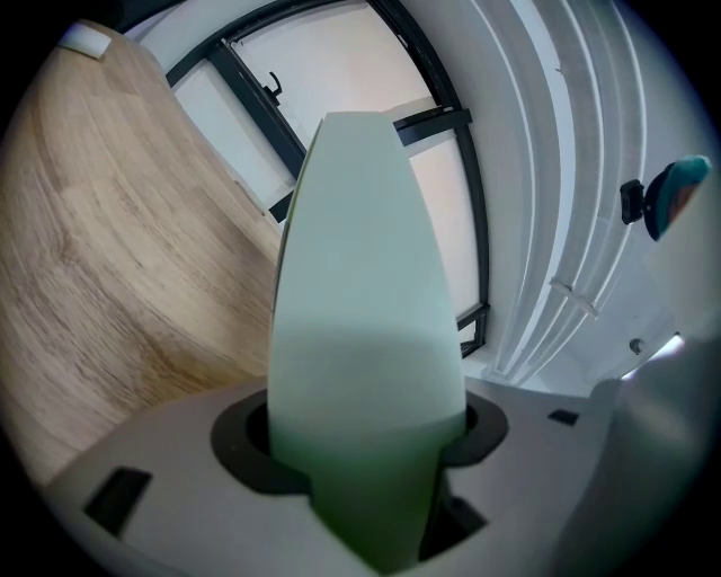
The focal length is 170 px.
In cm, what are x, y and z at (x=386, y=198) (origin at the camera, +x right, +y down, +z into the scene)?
(1.3, -4.6, 8.0)

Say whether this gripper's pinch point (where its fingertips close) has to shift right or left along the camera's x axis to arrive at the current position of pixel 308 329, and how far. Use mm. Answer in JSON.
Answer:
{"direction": "left", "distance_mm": 27}

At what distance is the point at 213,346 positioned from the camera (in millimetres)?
112

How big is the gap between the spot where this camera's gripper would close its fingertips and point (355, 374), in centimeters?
5.9

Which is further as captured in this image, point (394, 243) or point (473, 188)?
point (473, 188)

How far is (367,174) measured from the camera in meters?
0.085

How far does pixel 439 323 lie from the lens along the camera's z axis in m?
0.064

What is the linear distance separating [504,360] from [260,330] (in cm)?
293.5

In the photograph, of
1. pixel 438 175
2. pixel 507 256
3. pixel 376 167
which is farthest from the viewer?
pixel 507 256

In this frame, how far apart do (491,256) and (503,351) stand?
58.01 inches

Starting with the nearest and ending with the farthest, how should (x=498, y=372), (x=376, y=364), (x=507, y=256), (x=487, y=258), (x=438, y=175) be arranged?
(x=376, y=364), (x=438, y=175), (x=507, y=256), (x=487, y=258), (x=498, y=372)

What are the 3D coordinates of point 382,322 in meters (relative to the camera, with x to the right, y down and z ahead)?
(0.008, 0.012, 0.063)

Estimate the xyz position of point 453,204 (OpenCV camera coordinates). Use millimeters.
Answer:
(508, -475, 824)

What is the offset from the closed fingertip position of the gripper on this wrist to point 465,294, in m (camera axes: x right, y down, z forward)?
(0.868, -0.012, 1.198)

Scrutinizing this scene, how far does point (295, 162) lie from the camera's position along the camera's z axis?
52.1 cm

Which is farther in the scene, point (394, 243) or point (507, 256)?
point (507, 256)

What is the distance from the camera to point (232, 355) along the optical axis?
12.5 cm

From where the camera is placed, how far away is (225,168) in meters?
0.263

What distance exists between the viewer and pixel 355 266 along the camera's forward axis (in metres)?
0.068

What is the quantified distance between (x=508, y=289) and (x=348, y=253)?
4.620ft

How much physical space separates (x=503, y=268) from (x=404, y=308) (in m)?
1.305

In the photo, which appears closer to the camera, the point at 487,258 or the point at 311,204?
the point at 311,204

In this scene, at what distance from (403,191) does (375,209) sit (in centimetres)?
2.2

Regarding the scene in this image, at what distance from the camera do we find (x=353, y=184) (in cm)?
8.1

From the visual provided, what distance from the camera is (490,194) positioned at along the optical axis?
2.362 feet

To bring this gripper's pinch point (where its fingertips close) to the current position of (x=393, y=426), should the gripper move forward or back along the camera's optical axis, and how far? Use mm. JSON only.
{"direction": "back", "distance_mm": 58}

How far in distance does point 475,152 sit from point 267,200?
3.305ft
